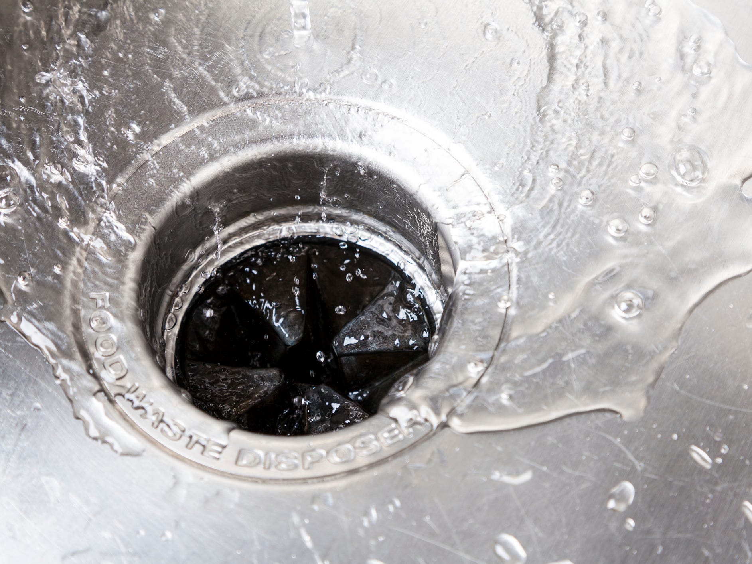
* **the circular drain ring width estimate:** 112 millimetres
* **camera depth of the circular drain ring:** 287 millimetres
